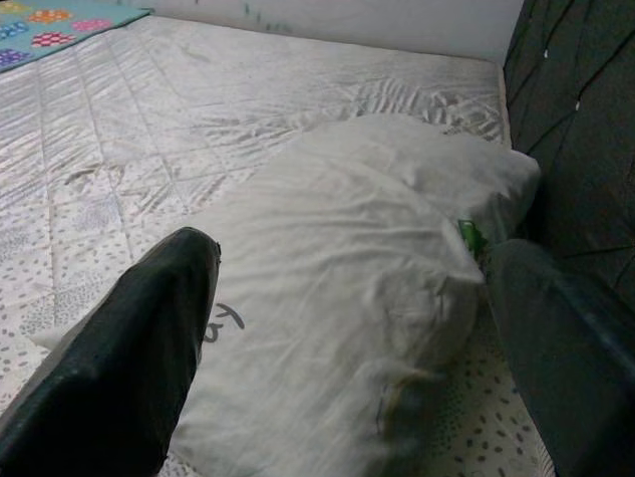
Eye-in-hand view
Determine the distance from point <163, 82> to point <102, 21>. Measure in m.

Around 0.558 metres.

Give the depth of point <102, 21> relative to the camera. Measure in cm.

Around 133.4 centimetres.

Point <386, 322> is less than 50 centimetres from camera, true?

Yes.

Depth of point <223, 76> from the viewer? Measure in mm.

Around 1058 millimetres.

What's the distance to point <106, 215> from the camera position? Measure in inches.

Around 25.0 inches.

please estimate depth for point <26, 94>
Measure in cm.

Around 92.7 centimetres.

